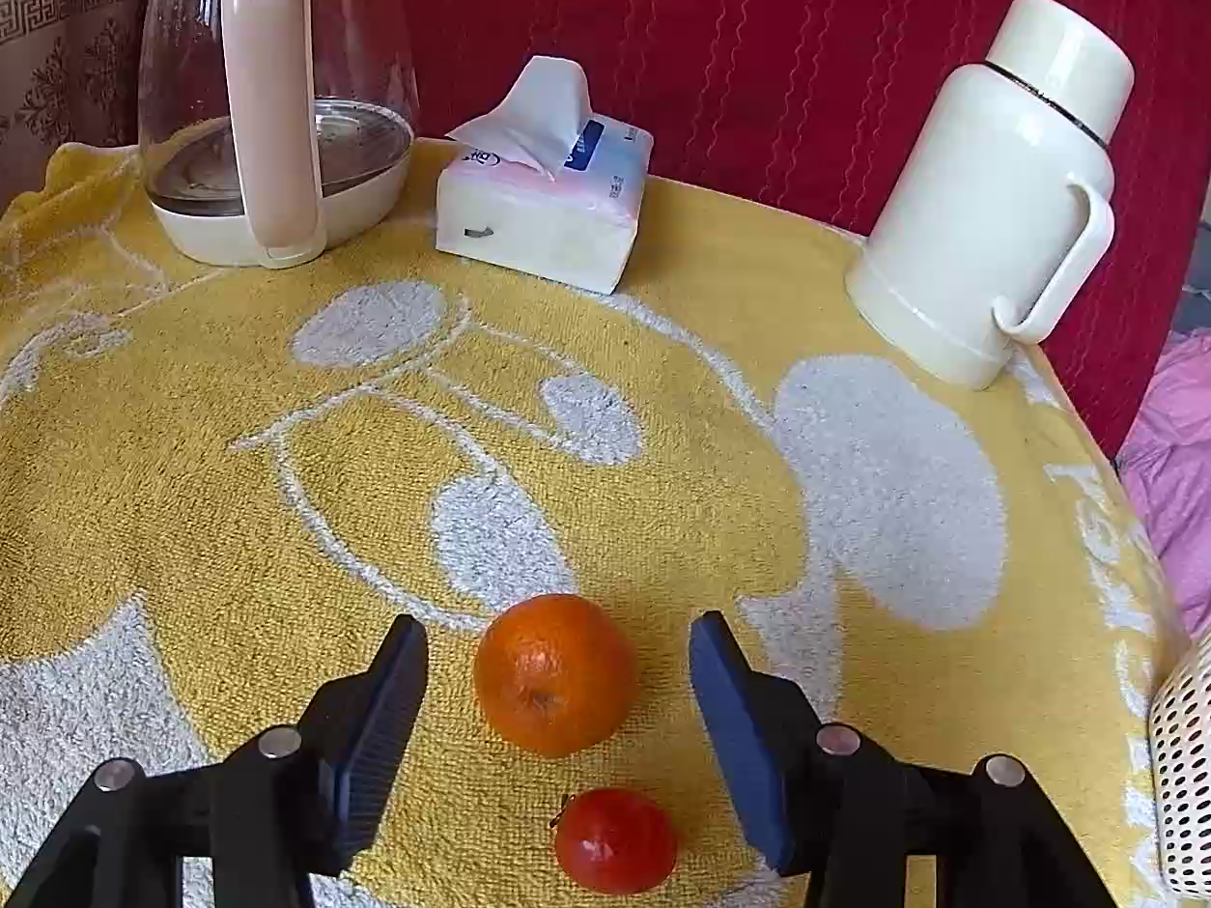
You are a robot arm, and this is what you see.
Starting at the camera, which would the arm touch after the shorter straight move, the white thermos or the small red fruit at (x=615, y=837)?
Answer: The small red fruit
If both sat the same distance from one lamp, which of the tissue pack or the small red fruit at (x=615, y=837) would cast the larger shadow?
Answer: The tissue pack
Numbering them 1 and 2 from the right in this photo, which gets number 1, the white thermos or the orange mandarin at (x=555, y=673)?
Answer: The white thermos
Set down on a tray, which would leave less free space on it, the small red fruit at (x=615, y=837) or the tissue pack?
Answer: The tissue pack
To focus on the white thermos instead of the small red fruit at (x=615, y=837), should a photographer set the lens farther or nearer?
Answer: Farther
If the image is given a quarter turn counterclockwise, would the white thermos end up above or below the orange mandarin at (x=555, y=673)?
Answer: Above
